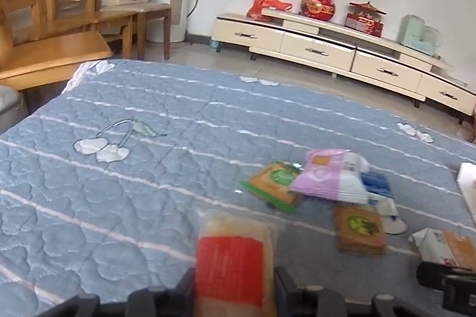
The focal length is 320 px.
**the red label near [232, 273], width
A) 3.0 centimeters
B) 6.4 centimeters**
A

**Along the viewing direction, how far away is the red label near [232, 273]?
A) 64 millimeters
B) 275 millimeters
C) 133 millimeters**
C

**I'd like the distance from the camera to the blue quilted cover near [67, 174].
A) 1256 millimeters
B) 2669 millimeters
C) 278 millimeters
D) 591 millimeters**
C

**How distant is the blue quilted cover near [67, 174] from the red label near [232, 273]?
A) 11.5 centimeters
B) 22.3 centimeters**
B

